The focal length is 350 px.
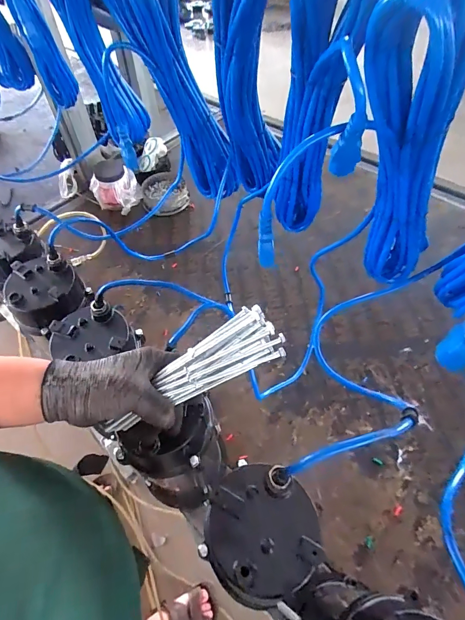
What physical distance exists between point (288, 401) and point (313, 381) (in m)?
0.066

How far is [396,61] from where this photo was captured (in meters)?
0.270

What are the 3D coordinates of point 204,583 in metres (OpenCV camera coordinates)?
(-0.094, 0.824, 1.144)

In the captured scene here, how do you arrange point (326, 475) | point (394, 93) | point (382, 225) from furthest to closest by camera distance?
point (326, 475)
point (382, 225)
point (394, 93)

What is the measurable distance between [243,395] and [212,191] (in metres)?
0.393

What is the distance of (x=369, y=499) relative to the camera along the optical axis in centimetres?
61.0

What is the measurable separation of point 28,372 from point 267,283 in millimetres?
604

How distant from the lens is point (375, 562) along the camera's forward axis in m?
0.571

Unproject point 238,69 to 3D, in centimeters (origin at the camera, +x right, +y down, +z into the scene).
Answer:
(0.6, -27.6, 38.0)

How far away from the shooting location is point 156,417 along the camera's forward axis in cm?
35.2

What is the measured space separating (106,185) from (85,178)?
0.173 meters

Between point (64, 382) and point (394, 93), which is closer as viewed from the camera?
point (394, 93)

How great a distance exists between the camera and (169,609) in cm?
111.2

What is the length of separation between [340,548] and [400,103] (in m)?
0.609

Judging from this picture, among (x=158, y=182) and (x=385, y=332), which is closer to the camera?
(x=385, y=332)

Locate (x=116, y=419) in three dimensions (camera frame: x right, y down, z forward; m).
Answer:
(-0.121, 0.111, 0.363)

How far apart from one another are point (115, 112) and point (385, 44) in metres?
0.573

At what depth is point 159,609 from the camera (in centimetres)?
111.1

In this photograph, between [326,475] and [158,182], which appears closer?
[326,475]

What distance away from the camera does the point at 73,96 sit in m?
0.776

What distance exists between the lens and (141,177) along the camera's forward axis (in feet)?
3.274

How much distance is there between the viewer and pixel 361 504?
0.608 metres

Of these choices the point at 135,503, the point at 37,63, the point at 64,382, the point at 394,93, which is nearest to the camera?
the point at 394,93
